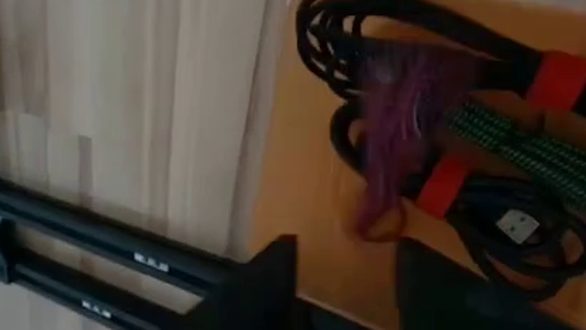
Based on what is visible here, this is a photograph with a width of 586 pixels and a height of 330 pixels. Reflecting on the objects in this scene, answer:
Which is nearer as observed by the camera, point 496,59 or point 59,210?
point 496,59

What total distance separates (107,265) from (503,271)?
258 millimetres

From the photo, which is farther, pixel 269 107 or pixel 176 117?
pixel 176 117

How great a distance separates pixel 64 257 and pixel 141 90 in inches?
5.76

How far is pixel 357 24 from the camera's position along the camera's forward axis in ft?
0.54

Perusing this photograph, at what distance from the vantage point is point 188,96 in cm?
27.8

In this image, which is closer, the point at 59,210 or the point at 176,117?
the point at 176,117

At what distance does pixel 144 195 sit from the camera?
12.14 inches

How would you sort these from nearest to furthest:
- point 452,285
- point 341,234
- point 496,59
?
point 452,285
point 496,59
point 341,234

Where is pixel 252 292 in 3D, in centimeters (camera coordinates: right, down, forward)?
(-0.7, 2.1, 7.4)

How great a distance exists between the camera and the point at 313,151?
211 mm

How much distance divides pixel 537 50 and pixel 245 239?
0.620 ft

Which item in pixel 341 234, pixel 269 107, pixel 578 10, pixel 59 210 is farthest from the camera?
pixel 59 210

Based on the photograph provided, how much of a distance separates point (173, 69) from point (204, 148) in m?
0.05

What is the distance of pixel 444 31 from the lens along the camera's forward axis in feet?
0.50

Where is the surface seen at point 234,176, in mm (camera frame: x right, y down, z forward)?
(-35, 7, 274)

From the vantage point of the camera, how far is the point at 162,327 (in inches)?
11.71

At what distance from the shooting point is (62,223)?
0.32 metres

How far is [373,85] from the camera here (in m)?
0.17

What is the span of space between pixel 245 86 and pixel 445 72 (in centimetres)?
12.6

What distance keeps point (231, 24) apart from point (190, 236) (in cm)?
13.4

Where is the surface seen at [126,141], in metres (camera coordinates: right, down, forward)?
(-0.110, -0.015, 0.306)

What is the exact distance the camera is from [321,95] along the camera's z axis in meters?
0.20
